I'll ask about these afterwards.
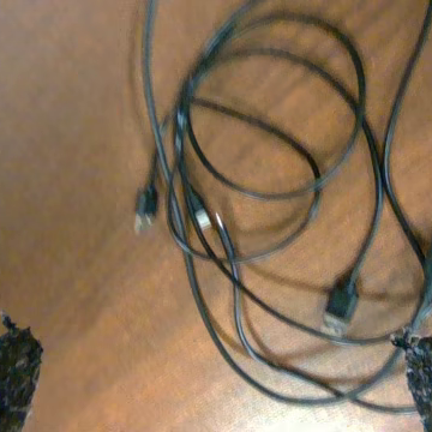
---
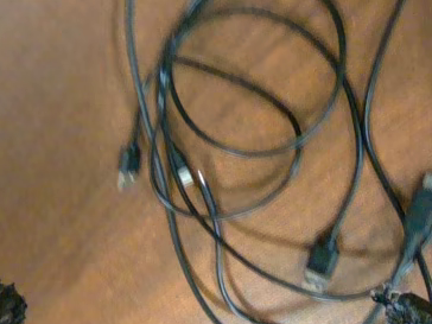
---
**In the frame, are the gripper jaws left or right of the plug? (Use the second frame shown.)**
left

